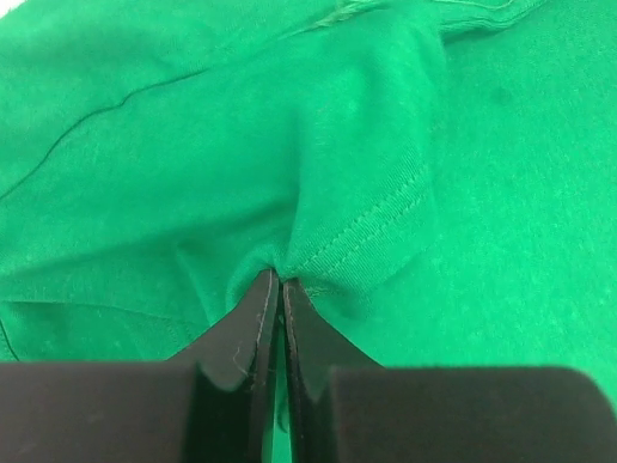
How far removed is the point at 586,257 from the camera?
0.191 meters

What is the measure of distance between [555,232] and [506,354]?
2.11 inches

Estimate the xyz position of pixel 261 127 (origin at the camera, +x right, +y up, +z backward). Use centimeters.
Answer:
(-1.6, 3.6, -16.1)

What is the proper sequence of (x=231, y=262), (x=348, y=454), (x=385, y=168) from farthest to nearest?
(x=231, y=262)
(x=385, y=168)
(x=348, y=454)

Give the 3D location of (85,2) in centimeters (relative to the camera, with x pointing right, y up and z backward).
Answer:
(-7.8, 8.0, -15.7)

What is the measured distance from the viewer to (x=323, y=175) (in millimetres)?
154

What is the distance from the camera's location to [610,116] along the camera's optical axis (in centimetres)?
18.0

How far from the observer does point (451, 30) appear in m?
0.168

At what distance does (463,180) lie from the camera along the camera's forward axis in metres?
0.184

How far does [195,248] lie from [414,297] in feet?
0.294

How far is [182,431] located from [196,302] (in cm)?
15.9

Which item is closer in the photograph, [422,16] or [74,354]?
[422,16]

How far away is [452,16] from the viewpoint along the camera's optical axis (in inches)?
6.57

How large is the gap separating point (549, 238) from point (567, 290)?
2.3 centimetres

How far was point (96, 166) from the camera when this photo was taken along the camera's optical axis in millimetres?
167

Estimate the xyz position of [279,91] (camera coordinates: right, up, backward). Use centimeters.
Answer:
(-1.0, 4.8, -16.0)

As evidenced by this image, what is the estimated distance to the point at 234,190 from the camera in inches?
6.60

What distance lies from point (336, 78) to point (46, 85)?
10.4 cm

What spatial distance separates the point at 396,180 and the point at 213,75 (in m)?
0.074

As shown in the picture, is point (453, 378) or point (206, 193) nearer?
point (453, 378)

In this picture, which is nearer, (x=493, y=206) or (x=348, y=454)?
(x=348, y=454)

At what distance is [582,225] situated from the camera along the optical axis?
0.188 metres

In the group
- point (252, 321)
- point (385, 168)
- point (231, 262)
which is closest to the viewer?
point (252, 321)
